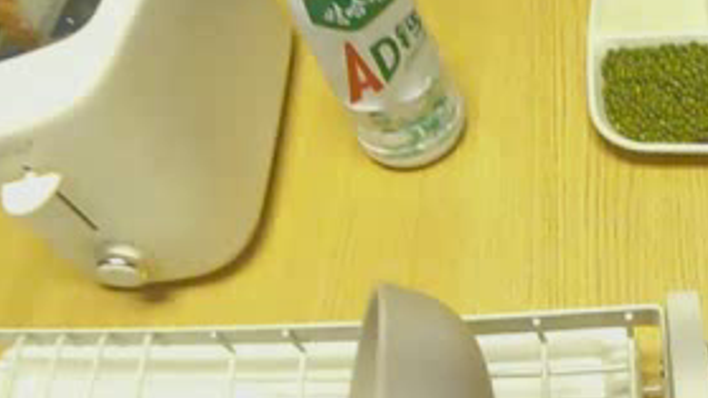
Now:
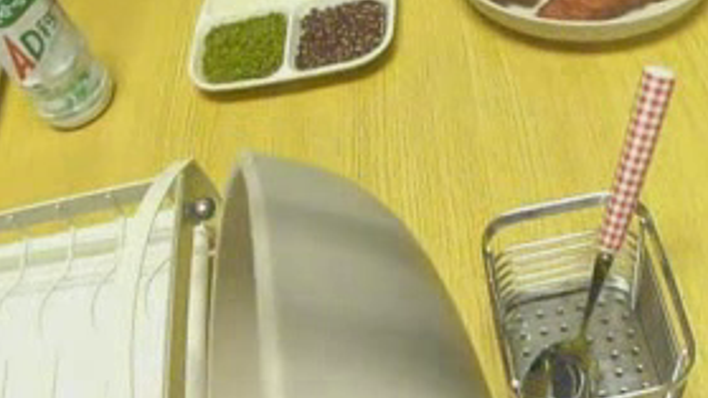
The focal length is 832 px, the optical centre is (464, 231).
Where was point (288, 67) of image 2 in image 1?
out of view
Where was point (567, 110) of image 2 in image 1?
out of view
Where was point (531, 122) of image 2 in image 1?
out of view
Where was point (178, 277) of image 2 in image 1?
out of view
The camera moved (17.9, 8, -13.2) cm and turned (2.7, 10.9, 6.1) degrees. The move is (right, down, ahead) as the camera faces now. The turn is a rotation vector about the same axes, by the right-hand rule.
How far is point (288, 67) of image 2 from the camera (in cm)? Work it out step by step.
Match in image 1: out of view, so can't triangulate
Depth ≈ 56.0 cm
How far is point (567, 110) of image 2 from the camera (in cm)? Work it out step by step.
Match in image 1: out of view, so can't triangulate
Depth ≈ 52.0 cm
